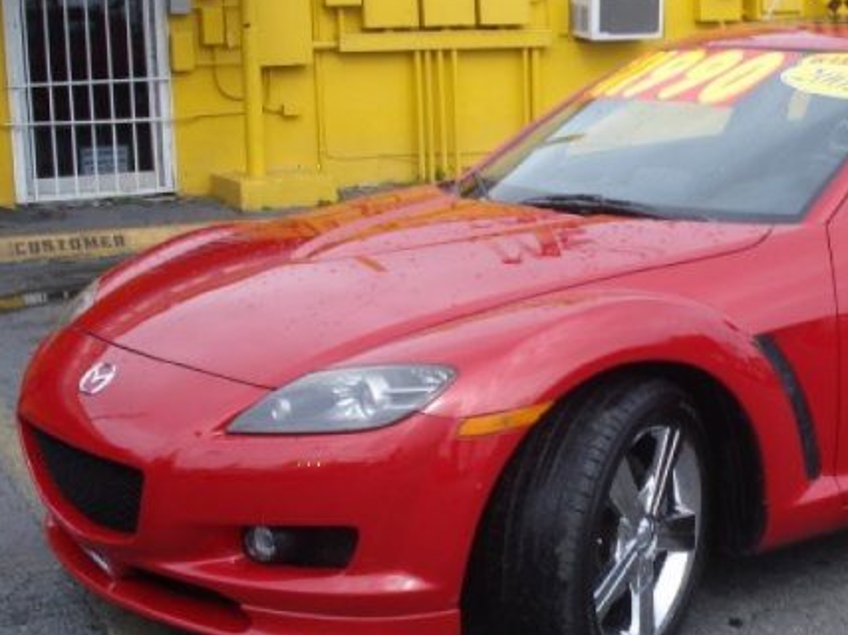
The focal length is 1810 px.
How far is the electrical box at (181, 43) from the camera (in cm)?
1111.7
